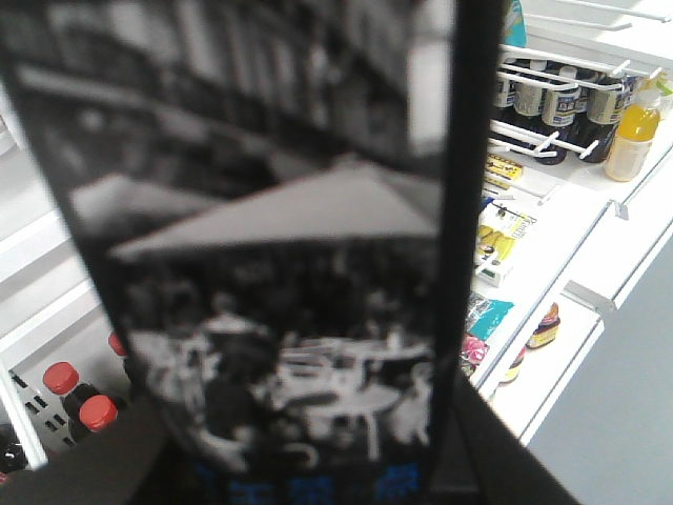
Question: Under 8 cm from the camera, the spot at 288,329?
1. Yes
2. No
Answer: 1.

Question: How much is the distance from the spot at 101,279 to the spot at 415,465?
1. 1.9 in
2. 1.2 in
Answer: 1.

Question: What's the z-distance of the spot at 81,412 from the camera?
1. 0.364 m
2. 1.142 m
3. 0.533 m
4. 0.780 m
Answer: 3.

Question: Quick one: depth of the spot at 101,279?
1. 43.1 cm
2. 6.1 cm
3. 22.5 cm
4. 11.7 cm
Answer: 2.

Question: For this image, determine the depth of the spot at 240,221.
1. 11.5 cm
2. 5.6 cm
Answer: 2.

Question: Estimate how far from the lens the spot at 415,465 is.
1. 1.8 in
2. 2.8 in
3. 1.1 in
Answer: 2.

